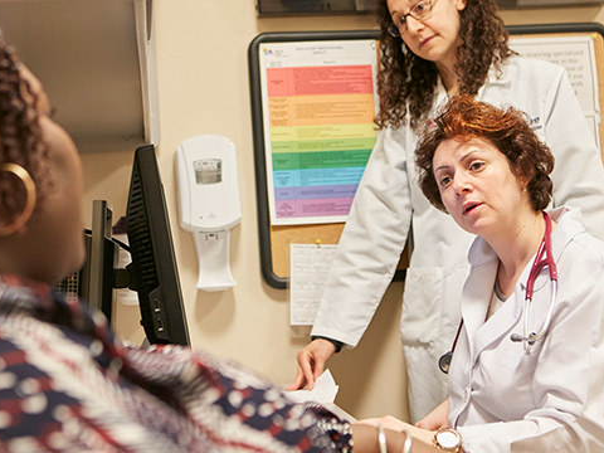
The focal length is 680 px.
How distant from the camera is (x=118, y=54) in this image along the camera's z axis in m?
1.21

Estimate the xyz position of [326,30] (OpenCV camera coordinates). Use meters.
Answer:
(0.07, -0.59, 2.03)

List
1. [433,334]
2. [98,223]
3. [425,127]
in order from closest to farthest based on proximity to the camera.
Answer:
[98,223] → [425,127] → [433,334]

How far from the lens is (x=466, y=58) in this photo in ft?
5.76

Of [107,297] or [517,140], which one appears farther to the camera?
[517,140]

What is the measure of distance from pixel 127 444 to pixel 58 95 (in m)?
1.22

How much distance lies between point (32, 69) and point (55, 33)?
0.24m

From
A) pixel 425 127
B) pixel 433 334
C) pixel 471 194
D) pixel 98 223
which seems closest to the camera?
pixel 98 223

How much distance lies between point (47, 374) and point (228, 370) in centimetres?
17

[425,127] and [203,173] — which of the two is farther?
[203,173]

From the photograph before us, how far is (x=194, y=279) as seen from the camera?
6.38 ft

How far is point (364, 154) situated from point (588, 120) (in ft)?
2.24

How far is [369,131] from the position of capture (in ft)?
6.63

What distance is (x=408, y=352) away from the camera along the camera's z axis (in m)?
1.83

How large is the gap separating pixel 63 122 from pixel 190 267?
0.54m

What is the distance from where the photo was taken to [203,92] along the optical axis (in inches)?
77.8

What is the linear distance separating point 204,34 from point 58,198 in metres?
1.59

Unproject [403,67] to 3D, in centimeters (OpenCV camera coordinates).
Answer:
(29, -45, 191)

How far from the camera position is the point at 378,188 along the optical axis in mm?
1875

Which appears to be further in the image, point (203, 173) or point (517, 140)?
point (203, 173)

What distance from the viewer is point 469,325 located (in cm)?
129

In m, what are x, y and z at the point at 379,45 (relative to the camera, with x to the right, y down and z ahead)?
(0.23, -0.54, 2.04)

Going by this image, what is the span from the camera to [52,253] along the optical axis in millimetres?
496
